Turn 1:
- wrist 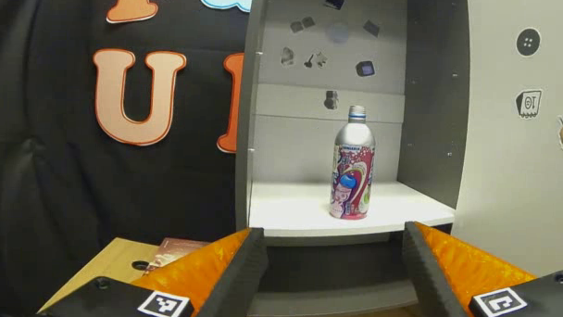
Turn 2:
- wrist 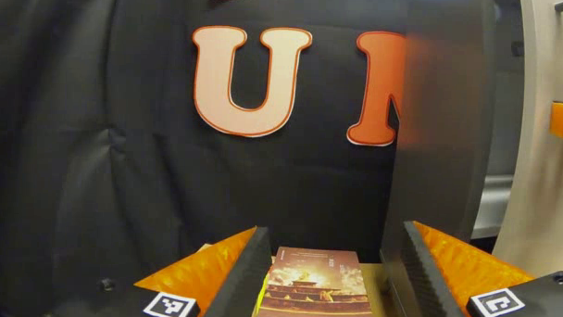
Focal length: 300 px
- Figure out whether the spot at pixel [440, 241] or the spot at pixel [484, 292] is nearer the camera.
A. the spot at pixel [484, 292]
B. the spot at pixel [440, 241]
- A
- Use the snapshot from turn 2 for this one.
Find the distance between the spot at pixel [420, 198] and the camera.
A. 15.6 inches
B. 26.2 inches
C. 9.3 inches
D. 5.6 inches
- A
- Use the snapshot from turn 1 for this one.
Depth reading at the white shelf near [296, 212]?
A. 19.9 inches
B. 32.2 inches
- A
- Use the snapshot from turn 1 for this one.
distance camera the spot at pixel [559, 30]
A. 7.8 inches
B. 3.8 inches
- A
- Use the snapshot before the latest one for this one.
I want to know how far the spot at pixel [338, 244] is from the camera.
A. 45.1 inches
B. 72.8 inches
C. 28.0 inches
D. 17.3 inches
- C
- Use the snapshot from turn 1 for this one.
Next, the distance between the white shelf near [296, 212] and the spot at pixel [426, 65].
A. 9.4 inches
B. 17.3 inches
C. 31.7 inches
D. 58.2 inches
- B
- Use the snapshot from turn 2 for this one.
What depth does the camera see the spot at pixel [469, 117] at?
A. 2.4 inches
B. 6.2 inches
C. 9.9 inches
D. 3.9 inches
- C
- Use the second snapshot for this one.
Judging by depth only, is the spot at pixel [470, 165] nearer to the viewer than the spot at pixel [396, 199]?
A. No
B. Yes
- B
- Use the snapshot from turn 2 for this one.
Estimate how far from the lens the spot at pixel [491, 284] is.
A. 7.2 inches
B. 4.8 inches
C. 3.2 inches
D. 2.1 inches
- C
